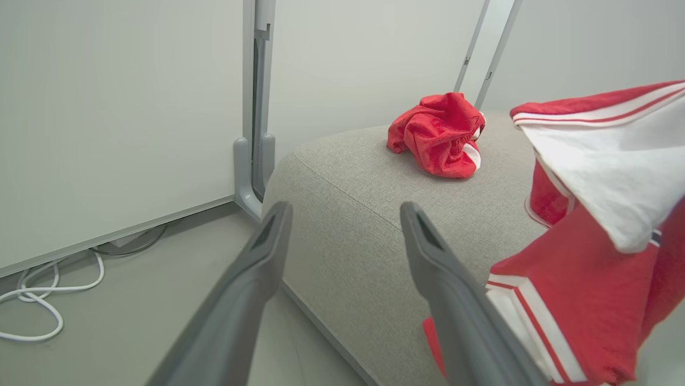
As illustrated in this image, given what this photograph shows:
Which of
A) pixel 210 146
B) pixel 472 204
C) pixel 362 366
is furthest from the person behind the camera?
pixel 210 146

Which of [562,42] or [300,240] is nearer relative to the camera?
[300,240]

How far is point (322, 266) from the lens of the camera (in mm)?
422

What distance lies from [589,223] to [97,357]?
0.69 meters

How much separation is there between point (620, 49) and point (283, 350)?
1296 millimetres

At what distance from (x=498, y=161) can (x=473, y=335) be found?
0.50 metres

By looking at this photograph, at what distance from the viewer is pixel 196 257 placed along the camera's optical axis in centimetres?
69.6

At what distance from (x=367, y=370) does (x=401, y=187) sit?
0.867 feet

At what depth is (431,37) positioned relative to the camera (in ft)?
3.33

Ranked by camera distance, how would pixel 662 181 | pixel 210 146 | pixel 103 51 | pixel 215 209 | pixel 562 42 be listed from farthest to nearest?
1. pixel 562 42
2. pixel 215 209
3. pixel 210 146
4. pixel 103 51
5. pixel 662 181

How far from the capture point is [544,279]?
0.584 ft

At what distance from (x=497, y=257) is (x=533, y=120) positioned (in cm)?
16.6

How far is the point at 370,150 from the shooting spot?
0.47 meters

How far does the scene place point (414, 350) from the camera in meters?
0.33

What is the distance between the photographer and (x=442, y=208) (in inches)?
14.03

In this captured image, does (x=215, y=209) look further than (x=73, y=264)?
Yes

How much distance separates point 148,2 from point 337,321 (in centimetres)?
59.7

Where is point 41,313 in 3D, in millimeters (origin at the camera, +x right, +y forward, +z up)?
(-551, 521, -220)

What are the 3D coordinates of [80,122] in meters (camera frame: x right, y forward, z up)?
(-0.441, 0.487, 0.119)

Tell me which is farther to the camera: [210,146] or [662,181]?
[210,146]

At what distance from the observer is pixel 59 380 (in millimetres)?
440

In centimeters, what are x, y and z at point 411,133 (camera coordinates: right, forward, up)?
(9.9, 40.4, 8.5)

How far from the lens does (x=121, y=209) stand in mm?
603
